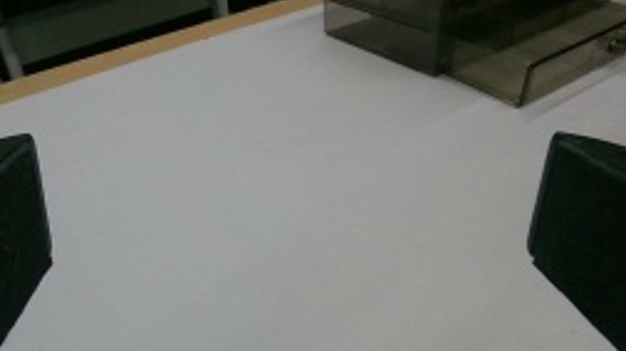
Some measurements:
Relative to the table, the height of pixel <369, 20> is 2.9cm.
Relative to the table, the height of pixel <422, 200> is 0.0cm.
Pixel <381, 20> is 3.3cm above the table.
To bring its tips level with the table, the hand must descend 12.7cm.
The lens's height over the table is 18.6cm.
